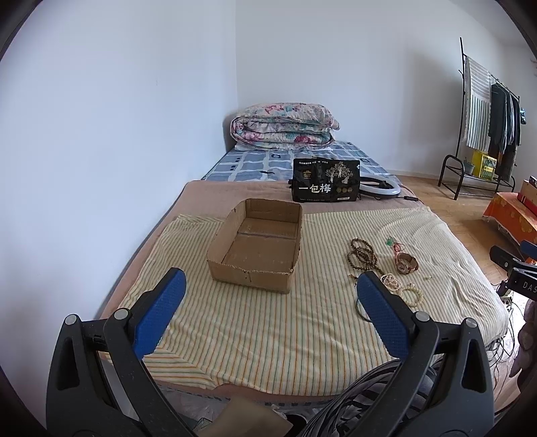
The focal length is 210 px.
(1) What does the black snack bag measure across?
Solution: Close to 14.7 cm.
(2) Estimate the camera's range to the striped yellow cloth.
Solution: I'd say 28.8 cm.
